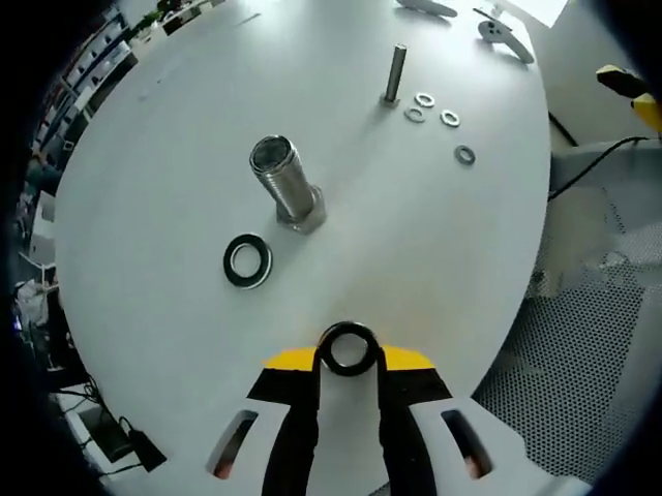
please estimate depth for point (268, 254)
Close to 13.3 cm.
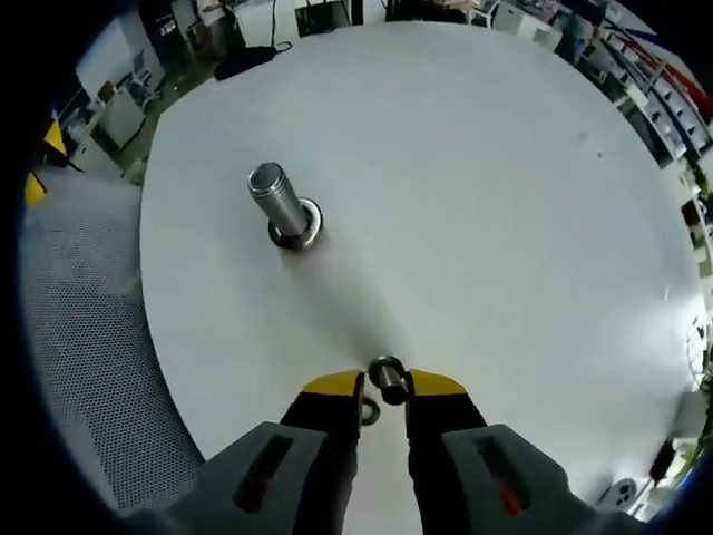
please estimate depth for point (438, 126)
Close to 18.7 cm.
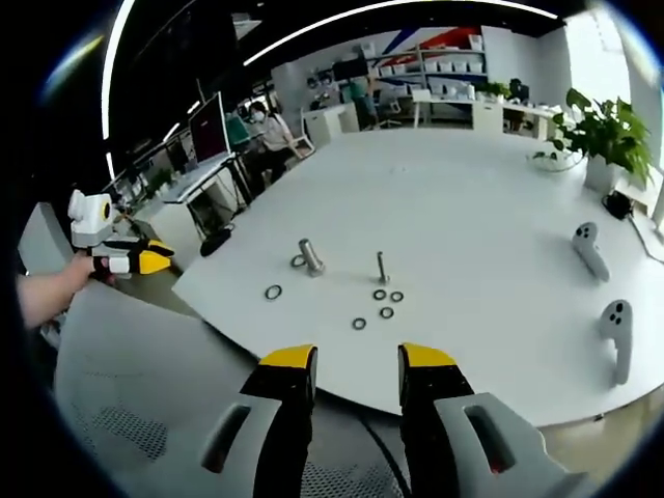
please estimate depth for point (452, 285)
Close to 28.5 cm.
